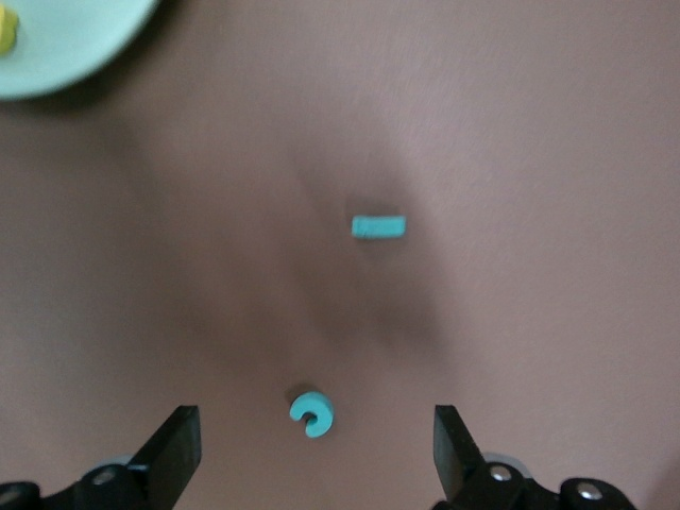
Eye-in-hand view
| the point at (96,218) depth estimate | 0.227 m |
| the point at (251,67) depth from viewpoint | 0.203 m |
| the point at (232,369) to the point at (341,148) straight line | 0.141 m |
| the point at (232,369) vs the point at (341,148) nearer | the point at (341,148) |
